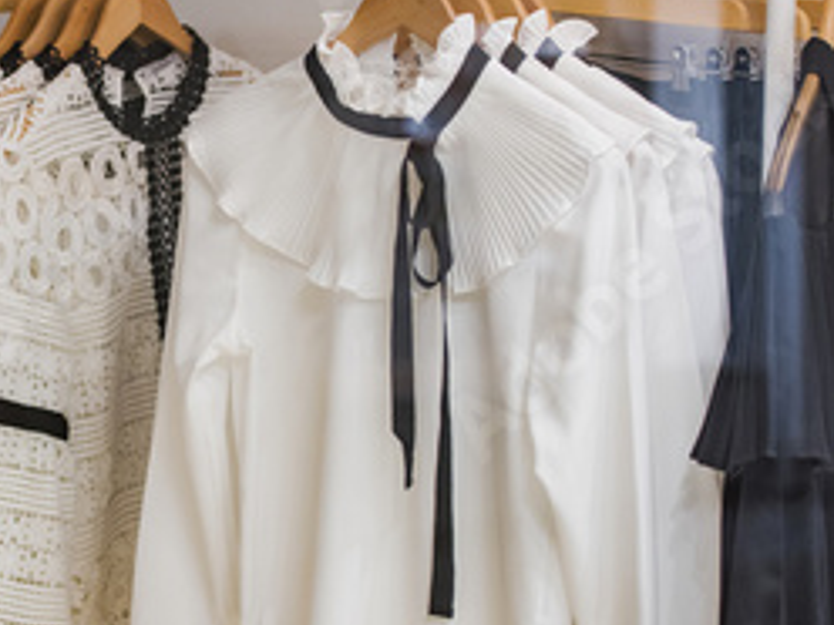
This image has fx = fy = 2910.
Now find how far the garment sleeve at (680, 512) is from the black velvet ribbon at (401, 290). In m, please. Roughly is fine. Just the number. 0.3
